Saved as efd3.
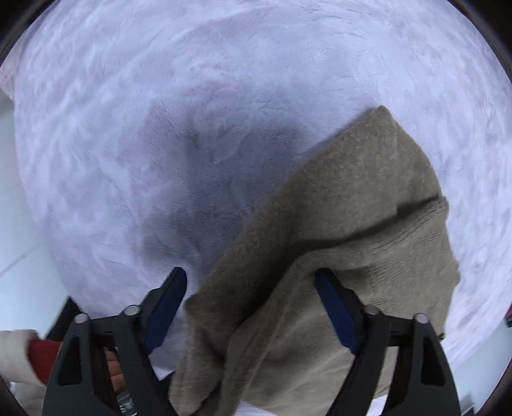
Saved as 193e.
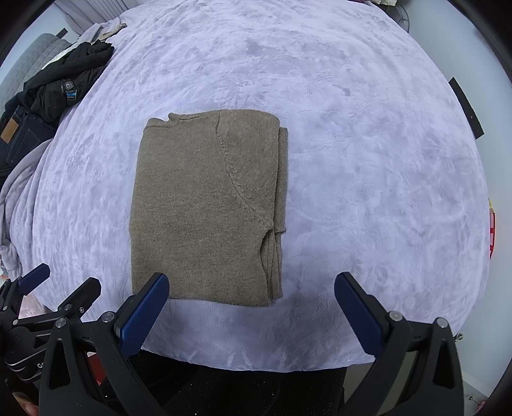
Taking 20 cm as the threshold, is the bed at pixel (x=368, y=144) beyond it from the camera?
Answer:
yep
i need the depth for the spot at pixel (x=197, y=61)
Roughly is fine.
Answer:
roughly 32 cm
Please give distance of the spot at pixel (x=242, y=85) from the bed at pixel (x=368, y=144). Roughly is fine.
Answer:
roughly 23 cm
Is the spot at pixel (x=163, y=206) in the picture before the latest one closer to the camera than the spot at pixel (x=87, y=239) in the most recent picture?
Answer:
yep
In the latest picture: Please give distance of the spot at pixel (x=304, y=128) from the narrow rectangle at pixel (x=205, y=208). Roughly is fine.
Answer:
roughly 18 cm
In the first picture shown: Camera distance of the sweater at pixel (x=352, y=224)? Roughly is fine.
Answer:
roughly 11 cm
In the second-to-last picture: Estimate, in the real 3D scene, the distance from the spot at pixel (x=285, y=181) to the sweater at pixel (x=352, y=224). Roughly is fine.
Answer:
roughly 5 cm
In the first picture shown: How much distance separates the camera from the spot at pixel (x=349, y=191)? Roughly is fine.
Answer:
roughly 11 cm
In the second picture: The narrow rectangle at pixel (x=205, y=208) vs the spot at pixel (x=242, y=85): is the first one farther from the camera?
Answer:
nope
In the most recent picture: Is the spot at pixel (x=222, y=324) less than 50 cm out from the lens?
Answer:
yep
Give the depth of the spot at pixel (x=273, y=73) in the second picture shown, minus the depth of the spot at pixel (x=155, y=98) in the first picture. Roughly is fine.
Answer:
17 cm
